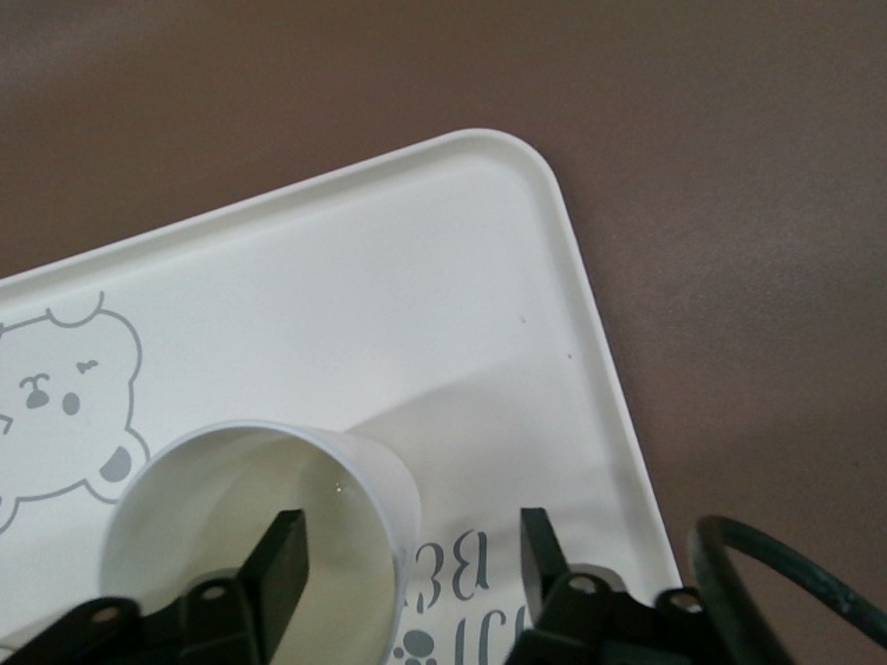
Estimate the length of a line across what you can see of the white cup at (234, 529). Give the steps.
Real size ≈ 7.8 cm
Endpoints: (119, 502), (408, 571)
Apparent size = √((408 − 119)² + (571 − 502)²) = 297 px
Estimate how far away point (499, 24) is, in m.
0.225
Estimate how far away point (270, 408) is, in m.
0.217
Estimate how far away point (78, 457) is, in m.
0.227
